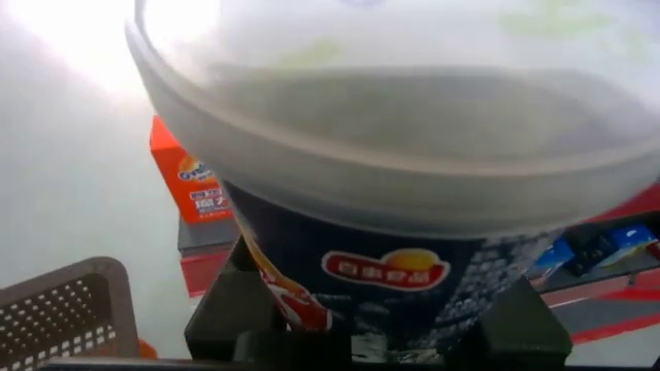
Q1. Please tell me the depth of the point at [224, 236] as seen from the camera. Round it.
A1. In this image, the depth of the point at [224, 236] is roughly 29 centimetres.

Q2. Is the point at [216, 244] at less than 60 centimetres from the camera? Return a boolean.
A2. True

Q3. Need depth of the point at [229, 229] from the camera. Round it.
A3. The point at [229, 229] appears at a camera distance of 29 centimetres.

